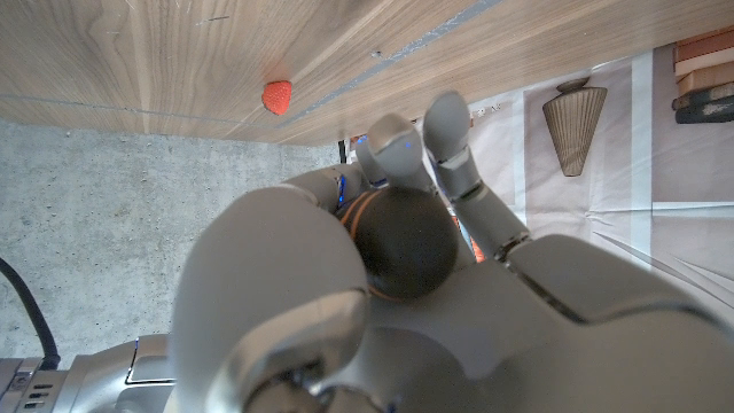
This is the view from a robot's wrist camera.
What's the camera depth reading for the small red toy fruit? [centimeters] Tell me briefly.

Estimated at 38.1 centimeters.

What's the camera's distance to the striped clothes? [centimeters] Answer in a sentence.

I'd need a view that shows the striped clothes, and this one doesn't.

